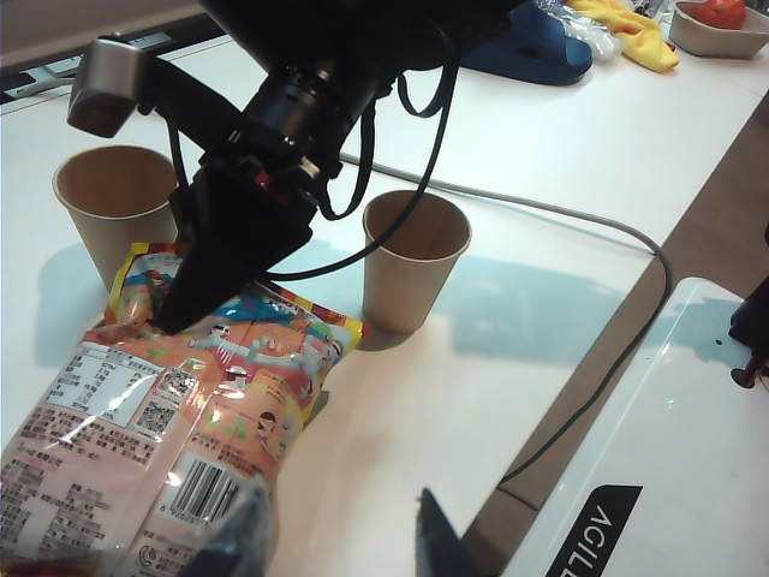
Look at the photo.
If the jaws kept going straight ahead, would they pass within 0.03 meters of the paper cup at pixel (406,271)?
no
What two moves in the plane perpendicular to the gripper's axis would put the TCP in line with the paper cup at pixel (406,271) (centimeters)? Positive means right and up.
(1.5, -8.3)
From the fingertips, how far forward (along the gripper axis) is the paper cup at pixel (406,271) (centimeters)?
25.5
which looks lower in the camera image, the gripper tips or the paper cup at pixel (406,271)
the gripper tips
